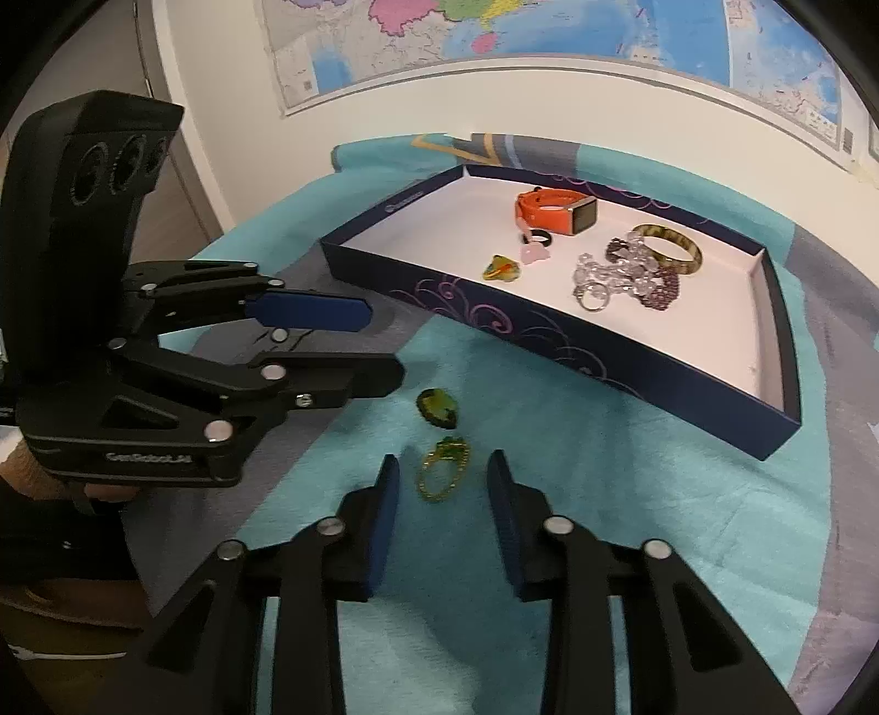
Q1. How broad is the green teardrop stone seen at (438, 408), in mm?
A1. 17 mm

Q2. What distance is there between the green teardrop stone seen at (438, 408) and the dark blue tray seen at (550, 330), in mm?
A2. 60 mm

